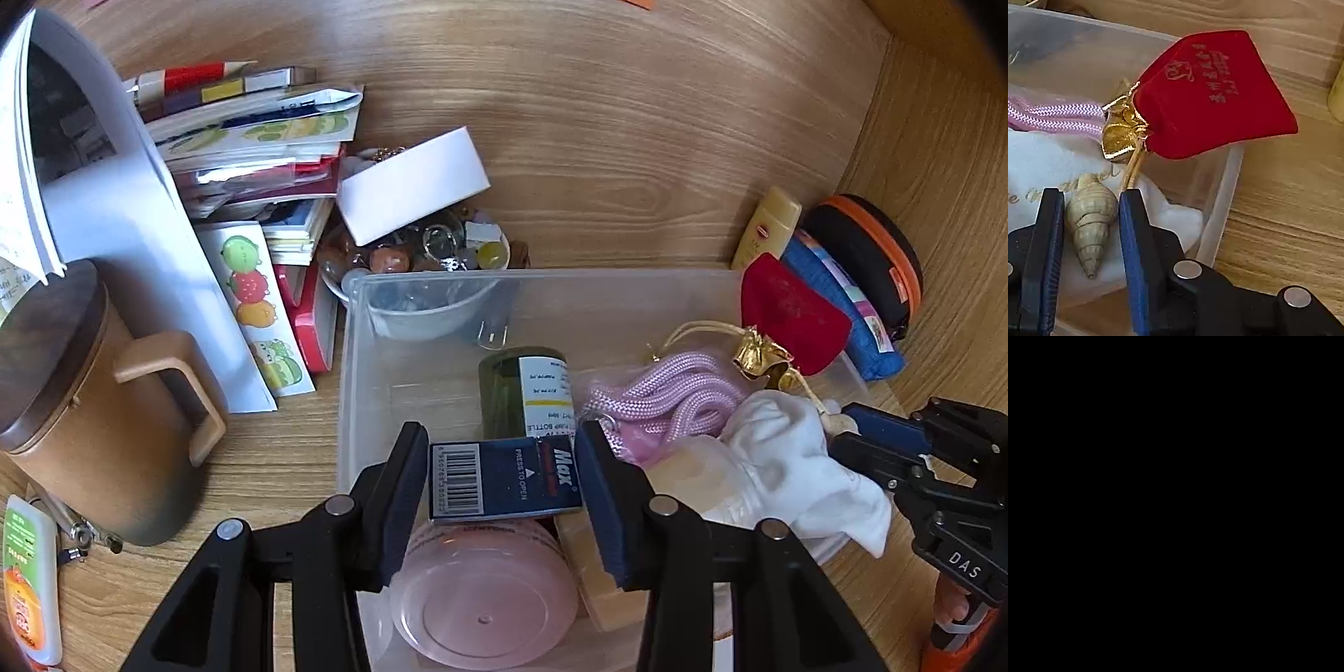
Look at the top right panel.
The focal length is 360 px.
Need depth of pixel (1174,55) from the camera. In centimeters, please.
Roughly 16.8 centimeters from the viewpoint.
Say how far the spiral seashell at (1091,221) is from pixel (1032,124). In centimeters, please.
Roughly 11.1 centimeters.
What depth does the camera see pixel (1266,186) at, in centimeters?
It's roughly 23.6 centimeters from the lens.
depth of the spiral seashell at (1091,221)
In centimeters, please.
Around 11.6 centimeters.
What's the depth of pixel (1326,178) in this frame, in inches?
Its depth is about 9.7 inches.
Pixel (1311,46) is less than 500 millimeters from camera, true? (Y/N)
Y
